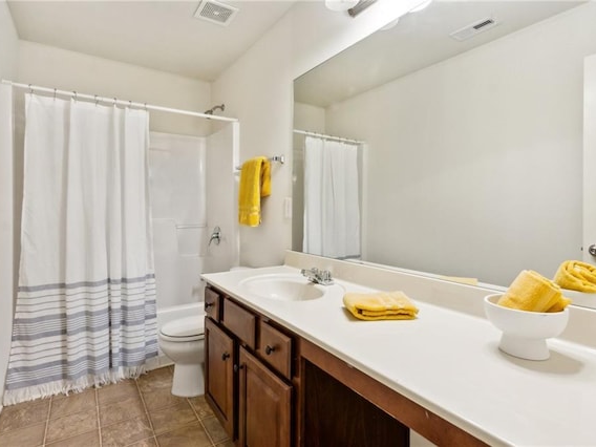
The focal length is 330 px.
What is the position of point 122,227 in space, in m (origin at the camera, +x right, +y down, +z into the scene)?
(-1.20, 0.03, 2.29)

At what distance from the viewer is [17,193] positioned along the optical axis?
89.9 inches

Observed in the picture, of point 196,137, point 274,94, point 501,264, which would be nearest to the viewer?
point 501,264

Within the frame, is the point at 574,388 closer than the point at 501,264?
Yes

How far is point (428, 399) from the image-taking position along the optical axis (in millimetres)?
631

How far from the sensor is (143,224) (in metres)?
2.35

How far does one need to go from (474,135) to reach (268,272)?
48.3 inches

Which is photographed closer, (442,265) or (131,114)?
(442,265)

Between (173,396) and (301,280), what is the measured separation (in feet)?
3.78

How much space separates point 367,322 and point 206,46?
247 centimetres

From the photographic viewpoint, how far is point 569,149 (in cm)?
93

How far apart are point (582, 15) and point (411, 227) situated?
84cm

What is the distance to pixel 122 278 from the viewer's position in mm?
2276

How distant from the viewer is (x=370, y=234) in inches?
62.9

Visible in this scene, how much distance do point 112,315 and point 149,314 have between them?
0.76 feet

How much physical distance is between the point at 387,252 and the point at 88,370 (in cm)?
207

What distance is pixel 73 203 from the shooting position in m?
2.14

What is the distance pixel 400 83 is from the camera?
4.75 feet

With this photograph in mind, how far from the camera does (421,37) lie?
1.36 metres

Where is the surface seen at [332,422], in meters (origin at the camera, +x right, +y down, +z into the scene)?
(0.11, 0.66, 1.10)

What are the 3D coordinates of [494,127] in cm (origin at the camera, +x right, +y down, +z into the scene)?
(67, -32, 110)

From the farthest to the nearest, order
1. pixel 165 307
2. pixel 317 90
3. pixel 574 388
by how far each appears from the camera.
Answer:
pixel 165 307 → pixel 317 90 → pixel 574 388

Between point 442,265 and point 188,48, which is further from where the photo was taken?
point 188,48
